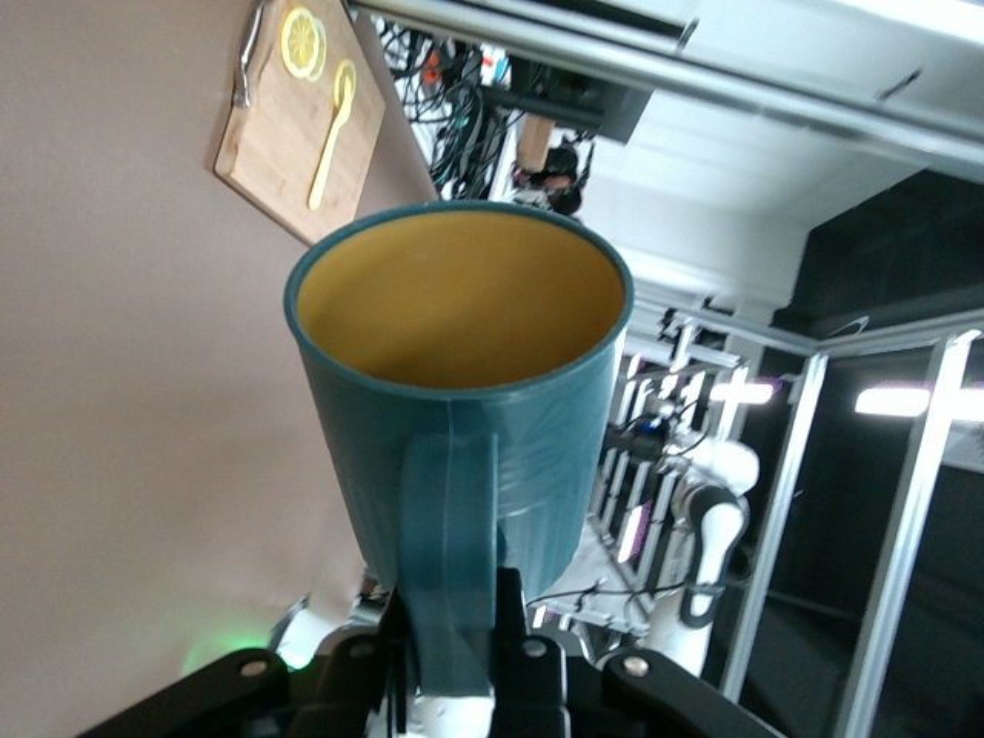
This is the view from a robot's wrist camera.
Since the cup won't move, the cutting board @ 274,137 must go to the right in the image to meet it.
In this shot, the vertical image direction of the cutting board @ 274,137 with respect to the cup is up.
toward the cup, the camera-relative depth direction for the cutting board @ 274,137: closer
